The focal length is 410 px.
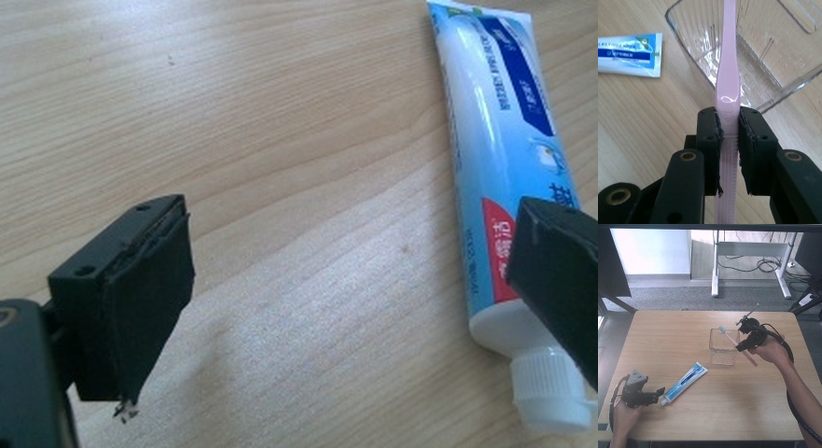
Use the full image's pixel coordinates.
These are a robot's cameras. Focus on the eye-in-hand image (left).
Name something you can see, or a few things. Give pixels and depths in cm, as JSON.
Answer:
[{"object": "tube", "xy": [503, 140], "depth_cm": 13.5}]

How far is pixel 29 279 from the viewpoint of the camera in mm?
138

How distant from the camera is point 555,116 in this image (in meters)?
0.188

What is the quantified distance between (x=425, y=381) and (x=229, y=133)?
0.122 m

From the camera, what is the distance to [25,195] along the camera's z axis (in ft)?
0.506

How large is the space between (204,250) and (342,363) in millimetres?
61

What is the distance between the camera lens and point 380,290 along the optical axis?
0.459 feet

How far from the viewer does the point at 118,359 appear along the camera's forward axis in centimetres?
7.1

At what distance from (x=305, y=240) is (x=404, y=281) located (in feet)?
0.126

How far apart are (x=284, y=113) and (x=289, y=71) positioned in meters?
0.027

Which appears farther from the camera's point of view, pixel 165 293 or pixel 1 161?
pixel 1 161

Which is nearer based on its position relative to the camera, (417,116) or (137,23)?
(417,116)

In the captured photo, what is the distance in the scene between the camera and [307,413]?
0.393ft

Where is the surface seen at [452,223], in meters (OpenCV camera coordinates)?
(0.060, 0.000, 0.155)

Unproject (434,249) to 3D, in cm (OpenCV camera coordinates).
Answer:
(5.1, 0.9, 14.9)

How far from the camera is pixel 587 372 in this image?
7.2cm

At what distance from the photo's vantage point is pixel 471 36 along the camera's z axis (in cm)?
18.0

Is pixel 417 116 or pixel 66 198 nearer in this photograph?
pixel 66 198
